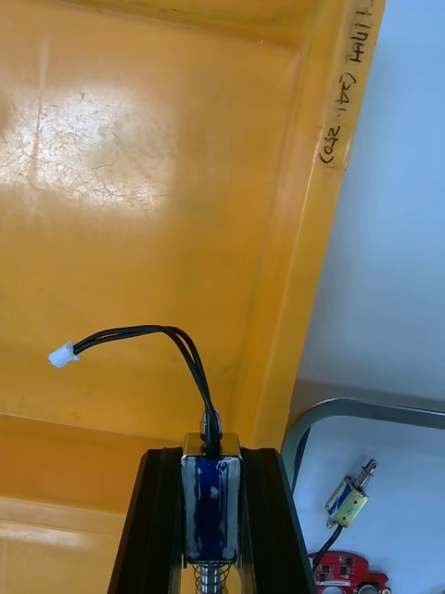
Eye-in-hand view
[INFO] the spot at pixel x=71, y=445 depth: 9.7 in.
[INFO] the spot at pixel x=88, y=586 distance to camera: 11.4 in.
[INFO] distant one of the spot at pixel x=79, y=590, the spot at pixel x=212, y=165: The spot at pixel x=79, y=590.
[INFO] closer one (the spot at pixel x=379, y=443, the spot at pixel x=147, y=62): The spot at pixel x=147, y=62.
[INFO] sensor-to-spot at pixel x=67, y=544 distance: 8.0 in.
[INFO] Euclidean the spot at pixel x=71, y=445–the spot at pixel x=79, y=590: 5.7 in.
